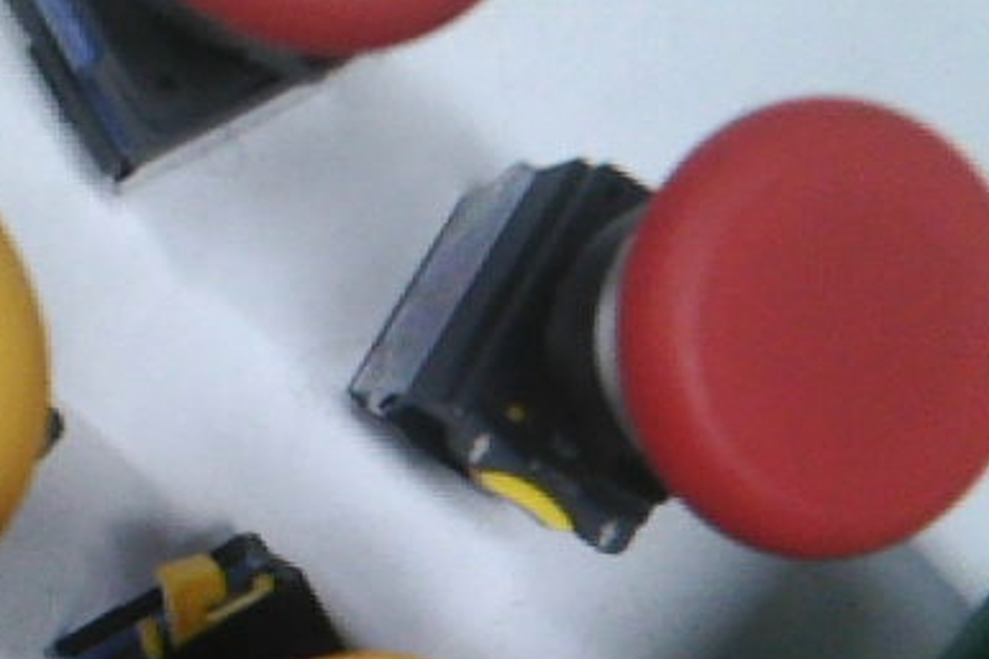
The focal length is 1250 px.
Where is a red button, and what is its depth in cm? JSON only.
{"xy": [828, 314], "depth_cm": 10.3}
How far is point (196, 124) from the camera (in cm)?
13.2
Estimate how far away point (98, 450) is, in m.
0.163
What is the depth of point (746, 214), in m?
0.101
